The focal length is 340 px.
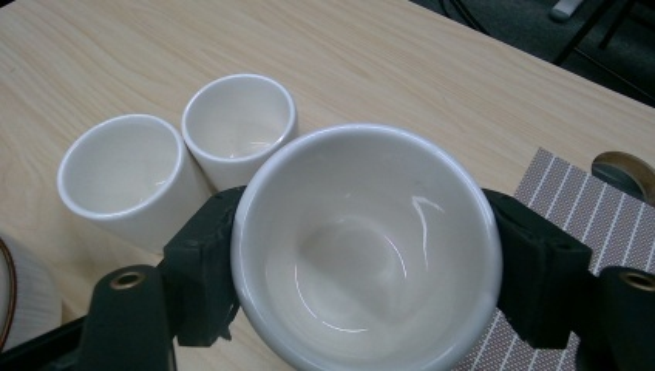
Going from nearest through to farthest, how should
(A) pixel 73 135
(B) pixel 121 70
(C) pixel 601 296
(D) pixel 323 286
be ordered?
(C) pixel 601 296
(D) pixel 323 286
(A) pixel 73 135
(B) pixel 121 70

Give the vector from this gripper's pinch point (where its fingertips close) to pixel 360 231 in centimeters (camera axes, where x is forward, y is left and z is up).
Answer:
(-0.6, -0.2, -0.8)

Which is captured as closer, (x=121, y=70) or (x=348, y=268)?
(x=348, y=268)

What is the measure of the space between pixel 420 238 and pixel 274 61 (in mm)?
250

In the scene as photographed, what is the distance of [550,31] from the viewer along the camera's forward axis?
48.80 inches

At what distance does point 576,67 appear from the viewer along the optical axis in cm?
106.3

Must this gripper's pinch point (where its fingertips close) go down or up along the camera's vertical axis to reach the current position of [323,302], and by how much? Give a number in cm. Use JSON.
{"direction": "down", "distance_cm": 2.7}

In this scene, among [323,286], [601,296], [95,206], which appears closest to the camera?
[601,296]

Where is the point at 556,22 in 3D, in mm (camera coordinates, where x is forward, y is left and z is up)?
(1268, -876, 619)

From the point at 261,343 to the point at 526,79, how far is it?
0.30 meters

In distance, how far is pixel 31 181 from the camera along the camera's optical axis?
24.0 centimetres

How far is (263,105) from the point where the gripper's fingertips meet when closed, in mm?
120

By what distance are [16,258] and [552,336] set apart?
20.6 centimetres

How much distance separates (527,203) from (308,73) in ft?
0.66

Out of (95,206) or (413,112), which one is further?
(413,112)

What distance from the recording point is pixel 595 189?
0.24m

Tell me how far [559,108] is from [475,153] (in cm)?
9.3

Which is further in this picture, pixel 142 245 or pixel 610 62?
pixel 610 62

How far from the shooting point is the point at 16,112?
0.886 feet

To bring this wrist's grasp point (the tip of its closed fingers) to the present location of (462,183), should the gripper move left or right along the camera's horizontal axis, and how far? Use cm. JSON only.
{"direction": "right", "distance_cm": 2.5}

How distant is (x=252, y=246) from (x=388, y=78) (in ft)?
0.80

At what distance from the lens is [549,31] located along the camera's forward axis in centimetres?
124.0

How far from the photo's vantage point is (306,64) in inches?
11.71

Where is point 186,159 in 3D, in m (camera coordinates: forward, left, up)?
(0.171, 0.072, 0.013)

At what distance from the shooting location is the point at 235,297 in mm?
81

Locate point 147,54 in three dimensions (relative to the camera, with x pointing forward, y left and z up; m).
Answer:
(0.302, 0.163, 0.118)

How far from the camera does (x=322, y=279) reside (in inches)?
3.95
